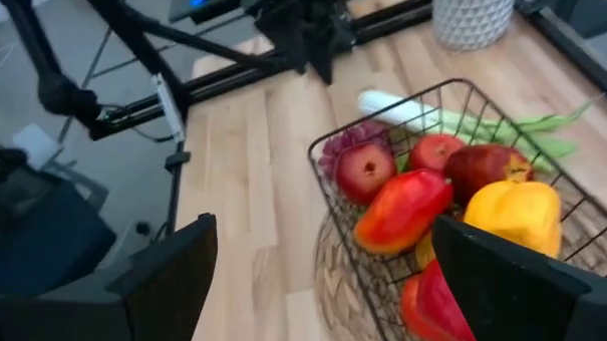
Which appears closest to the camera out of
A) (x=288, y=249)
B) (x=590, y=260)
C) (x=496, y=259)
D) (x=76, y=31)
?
(x=496, y=259)

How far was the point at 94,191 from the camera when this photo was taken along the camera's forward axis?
1.31 metres

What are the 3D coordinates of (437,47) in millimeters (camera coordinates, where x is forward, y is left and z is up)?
(647, -268, 245)

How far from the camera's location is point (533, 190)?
278mm

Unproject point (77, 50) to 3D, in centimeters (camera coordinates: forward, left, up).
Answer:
(350.5, 247.5, 131.5)

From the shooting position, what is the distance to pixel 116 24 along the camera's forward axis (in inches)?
24.20

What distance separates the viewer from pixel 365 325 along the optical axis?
40.4cm

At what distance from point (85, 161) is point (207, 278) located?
243.8 centimetres

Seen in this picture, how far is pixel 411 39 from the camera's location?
0.68 m

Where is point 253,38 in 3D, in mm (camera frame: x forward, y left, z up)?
(881, 136, 358)

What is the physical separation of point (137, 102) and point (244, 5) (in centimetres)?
59.8

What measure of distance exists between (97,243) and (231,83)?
0.83 metres

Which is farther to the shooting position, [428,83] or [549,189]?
[428,83]

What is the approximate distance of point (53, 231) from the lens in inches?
41.80

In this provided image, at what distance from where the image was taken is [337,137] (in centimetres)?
54.0

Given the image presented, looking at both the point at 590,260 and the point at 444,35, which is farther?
the point at 444,35

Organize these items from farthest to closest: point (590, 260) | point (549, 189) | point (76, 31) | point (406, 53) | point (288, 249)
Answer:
point (76, 31), point (406, 53), point (288, 249), point (590, 260), point (549, 189)

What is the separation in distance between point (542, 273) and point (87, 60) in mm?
4087

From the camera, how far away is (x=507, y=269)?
0.07 meters

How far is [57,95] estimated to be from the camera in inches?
28.38

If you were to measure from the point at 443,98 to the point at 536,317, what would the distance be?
0.56 metres

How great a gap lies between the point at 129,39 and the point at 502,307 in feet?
2.46
